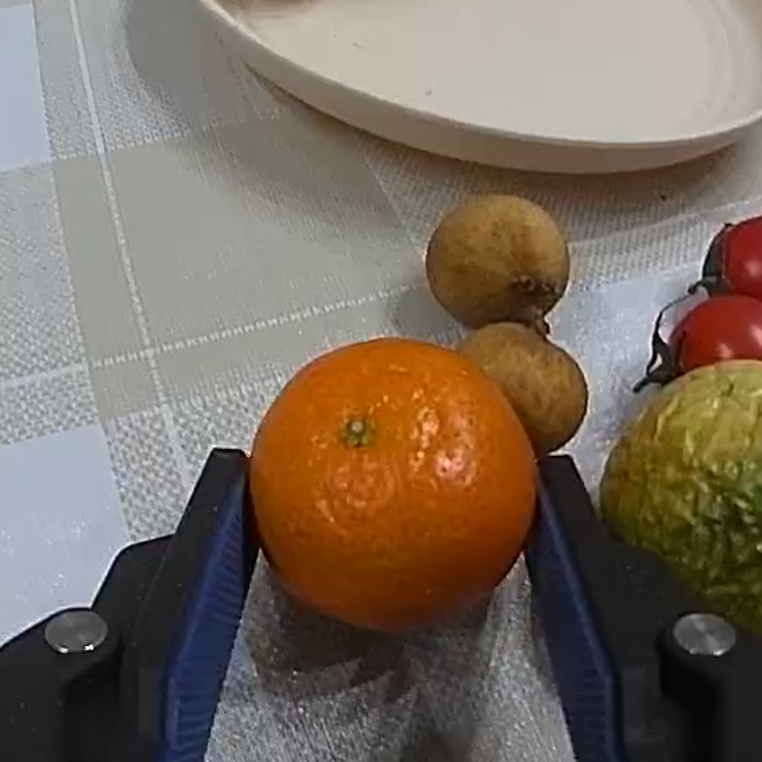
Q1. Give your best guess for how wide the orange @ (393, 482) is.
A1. About 0.039 m

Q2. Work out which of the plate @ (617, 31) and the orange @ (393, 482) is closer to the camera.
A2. The orange

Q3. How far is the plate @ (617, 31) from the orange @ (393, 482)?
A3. About 0.229 m

